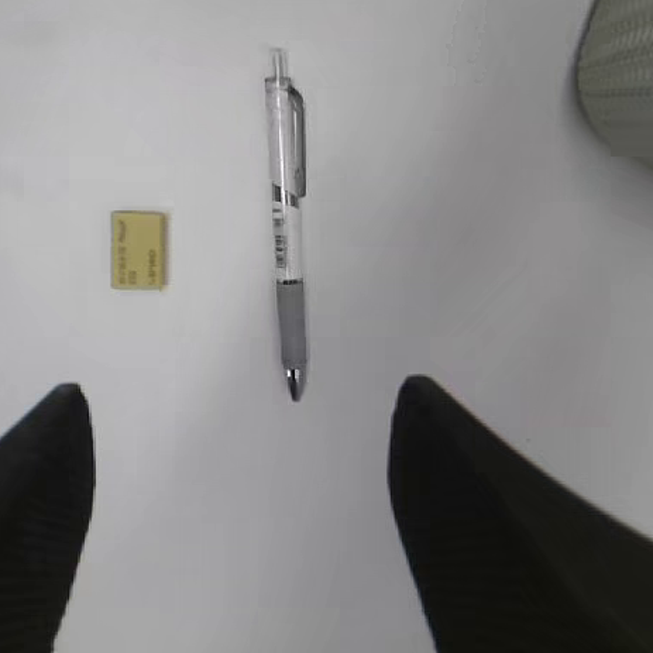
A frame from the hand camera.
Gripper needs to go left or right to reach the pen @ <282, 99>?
Right.

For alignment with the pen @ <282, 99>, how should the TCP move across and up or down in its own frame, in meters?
0.02 m right, 0.03 m up.

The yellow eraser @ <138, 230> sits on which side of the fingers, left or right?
Left.

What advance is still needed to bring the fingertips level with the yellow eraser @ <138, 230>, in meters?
Approximately 0.17 m.

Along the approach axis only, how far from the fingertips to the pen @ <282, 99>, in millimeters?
Approximately 183 mm.

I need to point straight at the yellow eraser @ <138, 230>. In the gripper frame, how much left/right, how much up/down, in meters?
0.04 m left, 0.02 m down.

